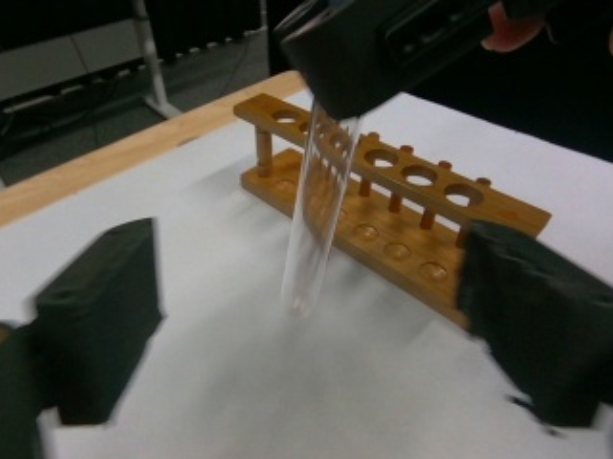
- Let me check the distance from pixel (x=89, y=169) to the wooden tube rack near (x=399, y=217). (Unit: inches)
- 13.7 inches
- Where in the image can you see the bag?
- I don't see the bag anywhere in the frame.
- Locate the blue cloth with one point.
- I can't answer that: there isn't a blue cloth in the photo.
